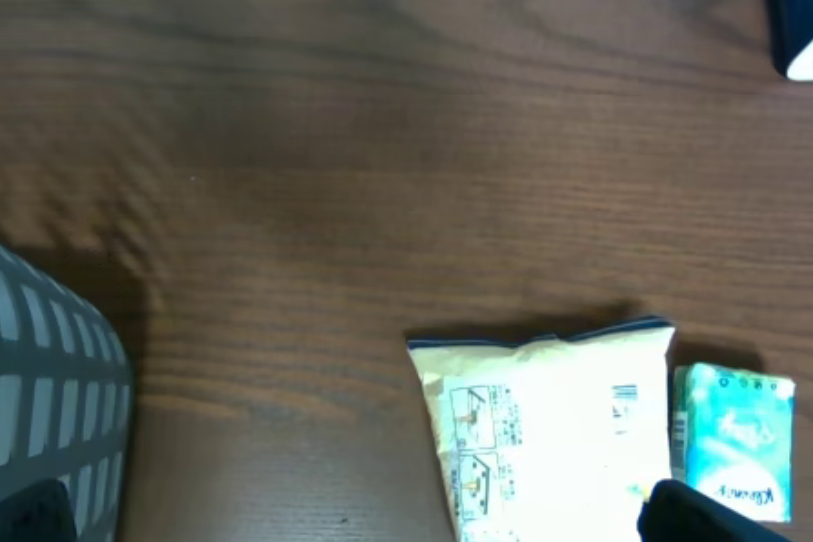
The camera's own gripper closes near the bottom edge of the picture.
fingertips → the teal packet - 28.1 cm
